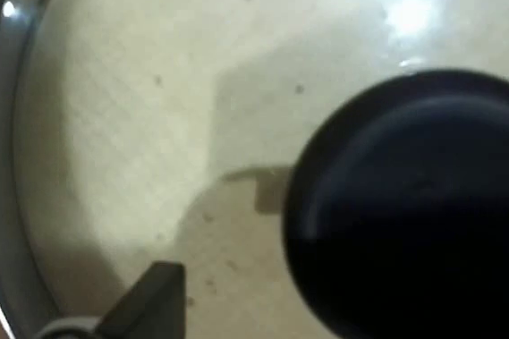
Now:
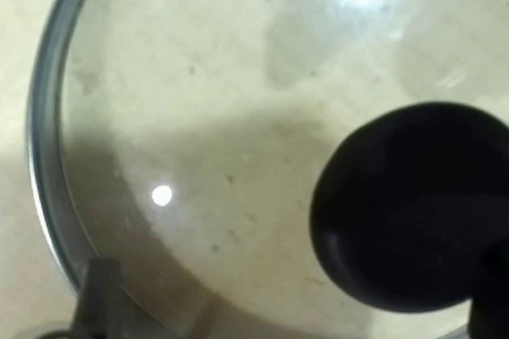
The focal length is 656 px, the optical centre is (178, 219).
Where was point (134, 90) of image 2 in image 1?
hidden
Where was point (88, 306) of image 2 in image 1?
on the gripper
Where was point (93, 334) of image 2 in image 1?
on the gripper
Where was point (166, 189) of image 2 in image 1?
hidden
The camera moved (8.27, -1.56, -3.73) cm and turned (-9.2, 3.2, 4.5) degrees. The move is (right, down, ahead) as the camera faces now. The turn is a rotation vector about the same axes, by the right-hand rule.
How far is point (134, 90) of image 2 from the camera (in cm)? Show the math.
In image 1: hidden, so can't triangulate
Depth ≈ 23.2 cm
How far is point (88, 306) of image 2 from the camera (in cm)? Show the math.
In image 1: it moves with the camera, so can't triangulate
Depth ≈ 13.1 cm
